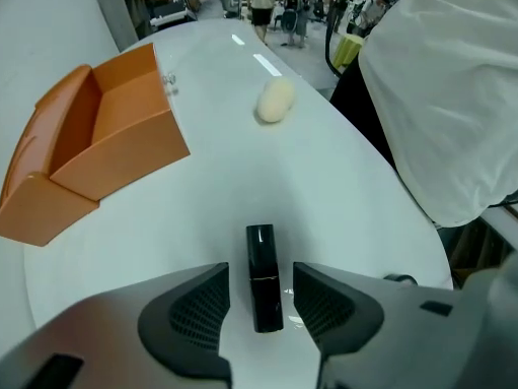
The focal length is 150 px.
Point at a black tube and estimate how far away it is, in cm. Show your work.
Position in the image: (261, 253)
Edges: (250, 279), (278, 277)
Apparent size = sqrt((278 - 250)^2 + (279 - 277)^2) = 28 px
True size ≈ 2.0 cm
Distance = focal length * true size / apparent size = 150 * 2.0 / 28 = 10.7 cm
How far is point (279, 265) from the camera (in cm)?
11.6
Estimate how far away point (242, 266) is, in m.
0.114
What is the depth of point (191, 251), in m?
0.115
